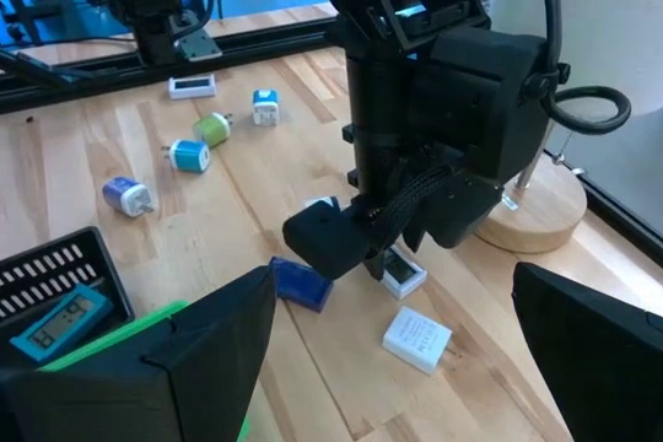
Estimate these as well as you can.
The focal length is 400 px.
Query: Ignore everything else; how wide is the white block located at (415, 339), in mm? Leave out the unit.
Result: 45
Query: Hey, which is nearer the camera, the white cylinder or the white block located at (415, 339)?
Result: white cylinder
